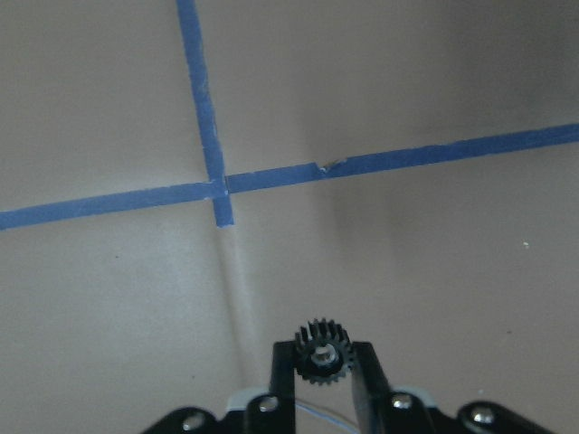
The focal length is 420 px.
Please report how much more distance separates the camera from the surface at (58, 255) than from the bearing gear near (320, 349). Give it in centimetres. Round it.
Answer:
8
Please report how much more distance separates the camera from the surface at (545, 399) than from the surface at (348, 33). Give it in centimetres. Round it.
Answer:
3
please estimate depth for the surface at (104, 47)
Give it in centimetres. Round it.
Answer:
22
